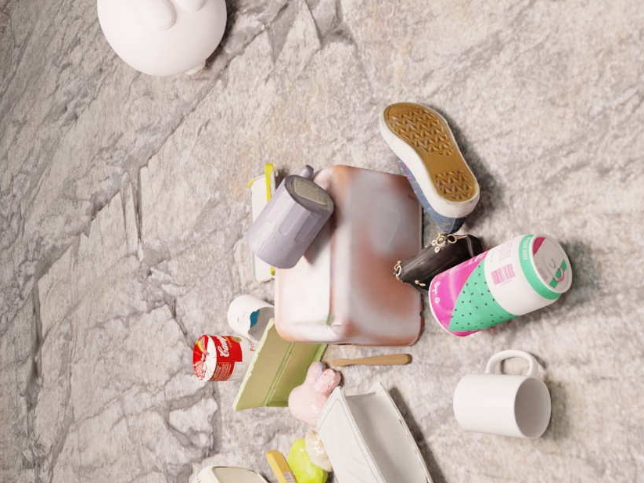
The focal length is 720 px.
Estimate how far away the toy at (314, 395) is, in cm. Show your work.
Opposite edges: (325, 364), (296, 418)
True size parallel to the image plane ≈ 10.1 cm
Size in pixels = √((325 - 296)² + (418 - 364)²) = 61 px
Distance = focal length · true size / size in pixels = 720 · 10.1 / 61 = 119.2 cm
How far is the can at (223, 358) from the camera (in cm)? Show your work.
Opposite edges: (192, 355), (253, 355)
True size parallel to the image plane ≈ 11.4 cm
Size in pixels = 253 - 192 = 61 px
Distance = focal length · true size / size in pixels = 720 · 11.4 / 61 = 134.6 cm
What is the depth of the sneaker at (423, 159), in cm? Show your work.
Opposite edges: (391, 104), (460, 227)
True size parallel to the image plane ≈ 20.0 cm
Size in pixels = √((460 - 391)² + (227 - 104)²) = 141 px
Distance = focal length · true size / size in pixels = 720 · 20.0 / 141 = 102.1 cm
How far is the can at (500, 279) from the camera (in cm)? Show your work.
Opposite edges: (434, 317), (567, 254)
True size parallel to the image plane ≈ 18.2 cm
Size in pixels = √((567 - 434)² + (317 - 254)²) = 147 px
Distance = focal length · true size / size in pixels = 720 · 18.2 / 147 = 89.1 cm
